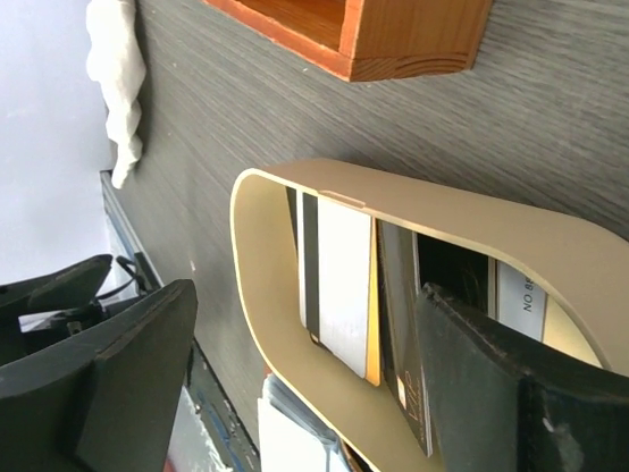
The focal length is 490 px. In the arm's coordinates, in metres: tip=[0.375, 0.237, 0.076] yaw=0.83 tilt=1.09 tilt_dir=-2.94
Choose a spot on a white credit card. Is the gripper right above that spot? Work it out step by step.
White credit card: at (523, 297)
Where the gripper would land: (406, 260)
Offset right in the image: about 0.044 m
Offset up in the image: about 0.004 m
Image right, in the arm's axes = (cos(yaw), sin(yaw)) = (cos(0.83), sin(0.83)) = (0.675, 0.738)
Image up, in the arm's axes = (-sin(yaw), cos(yaw)) = (-0.738, 0.675)
Move = offset right * image right + offset up * image up = 0.044 * (0.675, 0.738) + 0.004 * (-0.738, 0.675) = (0.027, 0.035) m
New position = tip + move = (0.375, 0.237) + (0.027, 0.035) = (0.402, 0.272) m
Length of the move = sqrt(0.027^2 + 0.035^2) = 0.044 m
Lined up (within 0.02 m)? 0.044 >= 0.02, so no
